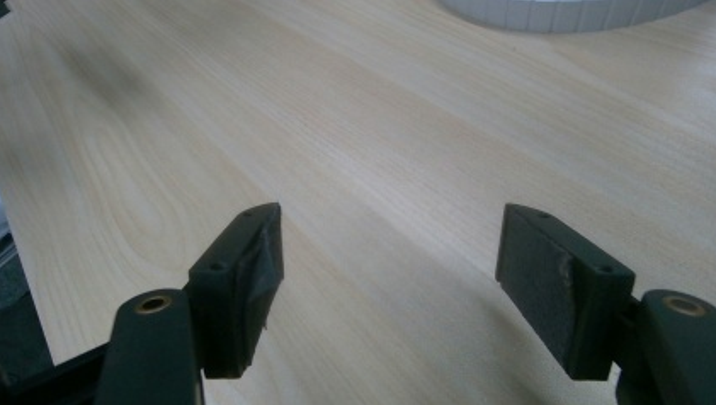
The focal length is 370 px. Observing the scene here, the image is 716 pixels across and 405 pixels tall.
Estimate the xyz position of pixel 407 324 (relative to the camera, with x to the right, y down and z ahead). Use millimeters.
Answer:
(17, 41, 125)

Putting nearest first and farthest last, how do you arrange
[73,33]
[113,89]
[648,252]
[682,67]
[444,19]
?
[648,252] < [682,67] < [444,19] < [113,89] < [73,33]

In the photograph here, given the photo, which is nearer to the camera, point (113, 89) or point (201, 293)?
point (201, 293)

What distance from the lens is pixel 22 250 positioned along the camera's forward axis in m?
0.19

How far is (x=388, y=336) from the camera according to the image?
0.12 metres

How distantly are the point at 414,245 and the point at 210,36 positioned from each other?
0.20 m

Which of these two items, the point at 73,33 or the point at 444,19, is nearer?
the point at 444,19

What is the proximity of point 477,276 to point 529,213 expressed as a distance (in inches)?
1.74

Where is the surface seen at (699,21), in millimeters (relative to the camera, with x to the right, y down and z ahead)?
(143, -76, 155)

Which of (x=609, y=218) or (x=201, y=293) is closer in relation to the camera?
(x=201, y=293)

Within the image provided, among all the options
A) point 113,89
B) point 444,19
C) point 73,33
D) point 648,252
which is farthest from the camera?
point 73,33

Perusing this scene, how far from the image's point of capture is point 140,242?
0.559 feet

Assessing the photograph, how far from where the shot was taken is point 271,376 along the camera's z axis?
12.7 cm

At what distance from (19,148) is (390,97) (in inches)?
9.33

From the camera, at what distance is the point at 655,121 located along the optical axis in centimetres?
13.8

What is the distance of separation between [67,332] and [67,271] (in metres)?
0.03

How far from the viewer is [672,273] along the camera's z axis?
0.11m

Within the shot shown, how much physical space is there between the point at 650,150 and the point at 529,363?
3.52 inches

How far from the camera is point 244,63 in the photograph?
217 mm

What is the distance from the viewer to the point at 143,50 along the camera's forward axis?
0.827 ft

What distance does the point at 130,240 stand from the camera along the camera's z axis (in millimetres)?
173

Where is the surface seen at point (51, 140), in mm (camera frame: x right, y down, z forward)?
(-191, -39, 228)

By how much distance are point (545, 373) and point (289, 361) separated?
0.08 meters
